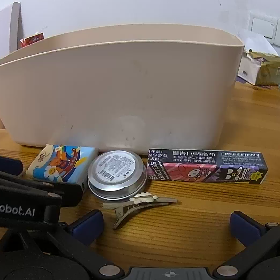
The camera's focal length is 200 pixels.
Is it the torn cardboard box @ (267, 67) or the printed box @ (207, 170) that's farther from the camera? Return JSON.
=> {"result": "torn cardboard box"}
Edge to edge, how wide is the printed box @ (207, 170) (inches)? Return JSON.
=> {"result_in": 1.2}
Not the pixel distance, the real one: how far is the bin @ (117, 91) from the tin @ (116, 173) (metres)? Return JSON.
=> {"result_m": 0.067}
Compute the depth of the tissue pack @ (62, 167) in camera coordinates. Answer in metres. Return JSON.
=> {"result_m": 0.163}
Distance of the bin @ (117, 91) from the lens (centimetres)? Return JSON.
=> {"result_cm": 14.0}
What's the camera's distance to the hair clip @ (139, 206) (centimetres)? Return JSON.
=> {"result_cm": 15.2}
